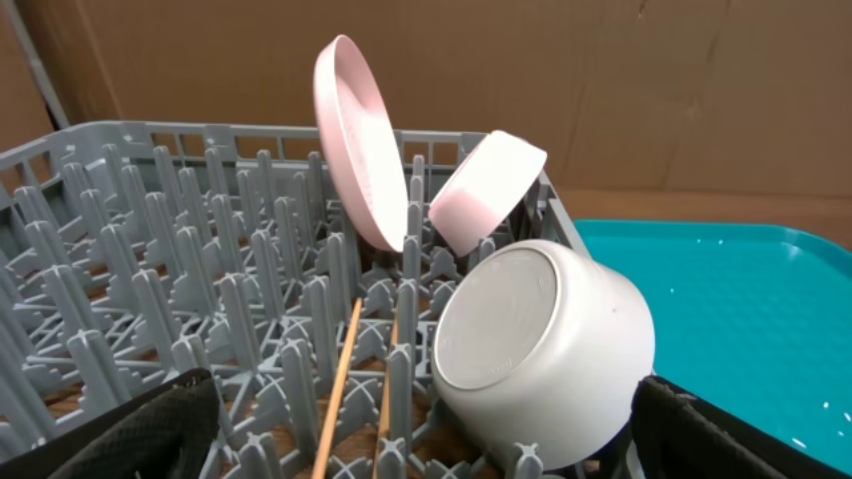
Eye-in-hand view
Left/right offset of the dish rack at pixel (133, 200) with respect to the end effector in mm?
left by 292 mm
How far must the arm move sideways so the gripper is aligned with the teal tray at pixel (746, 293) in mm?
right by 287 mm
Measured only along the gripper's pointing direction, how far away from the fingertips is the teal tray at pixel (746, 293) in mm?
about 255 mm
How far forward along the approach axis does the dish rack at pixel (133, 200) sit relative to the gripper's fingertips in mm?
about 330 mm
